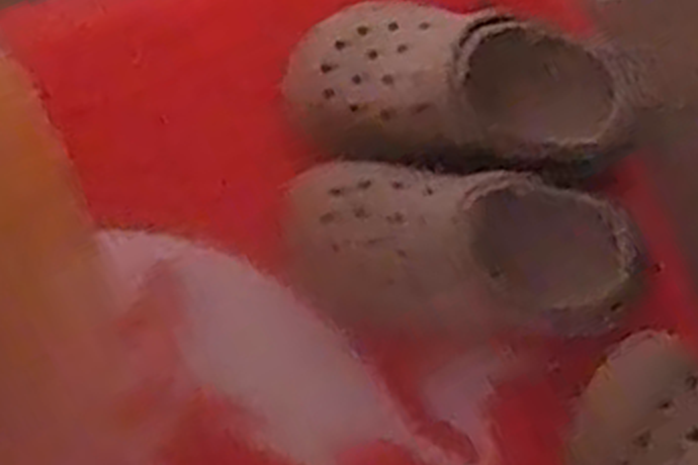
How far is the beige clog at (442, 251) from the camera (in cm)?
62.1
